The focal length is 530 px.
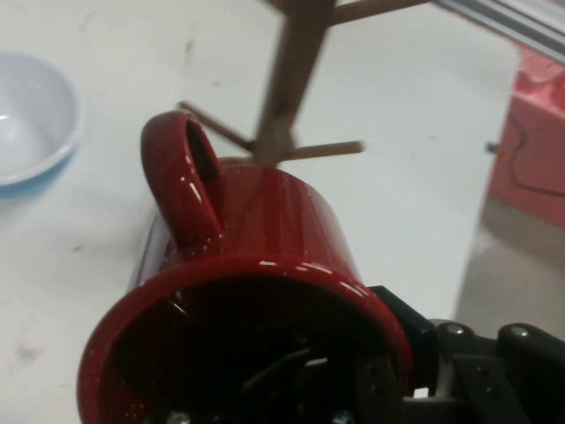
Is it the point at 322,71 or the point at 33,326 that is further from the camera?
the point at 322,71

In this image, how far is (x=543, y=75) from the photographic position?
1.082 metres

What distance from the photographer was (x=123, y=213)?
512 millimetres

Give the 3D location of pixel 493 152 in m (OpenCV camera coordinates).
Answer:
(0.255, -0.071, 0.651)

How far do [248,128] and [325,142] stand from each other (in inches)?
3.48

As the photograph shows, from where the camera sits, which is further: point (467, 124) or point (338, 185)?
point (467, 124)

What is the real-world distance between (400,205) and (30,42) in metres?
0.441

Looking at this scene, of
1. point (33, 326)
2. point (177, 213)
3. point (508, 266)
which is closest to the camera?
point (177, 213)

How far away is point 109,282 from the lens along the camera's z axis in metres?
0.476

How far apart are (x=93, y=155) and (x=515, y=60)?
568mm

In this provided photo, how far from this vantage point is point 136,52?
2.009ft

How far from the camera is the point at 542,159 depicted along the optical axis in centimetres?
119.1

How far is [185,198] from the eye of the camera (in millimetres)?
115

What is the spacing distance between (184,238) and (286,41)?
8.46 inches

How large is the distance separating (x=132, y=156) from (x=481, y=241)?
0.996m

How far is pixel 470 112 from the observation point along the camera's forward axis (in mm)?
676

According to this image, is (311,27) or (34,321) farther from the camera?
(34,321)

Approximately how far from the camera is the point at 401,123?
0.644 meters

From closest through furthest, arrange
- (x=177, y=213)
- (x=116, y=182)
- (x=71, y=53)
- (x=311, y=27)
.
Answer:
(x=177, y=213) < (x=311, y=27) < (x=116, y=182) < (x=71, y=53)

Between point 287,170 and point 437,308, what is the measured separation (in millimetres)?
210

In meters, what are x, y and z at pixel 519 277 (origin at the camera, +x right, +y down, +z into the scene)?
(0.560, 0.158, 1.276)

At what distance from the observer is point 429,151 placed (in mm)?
632

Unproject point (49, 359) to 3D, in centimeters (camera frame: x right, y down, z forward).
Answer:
(-18.8, 12.0, 43.6)
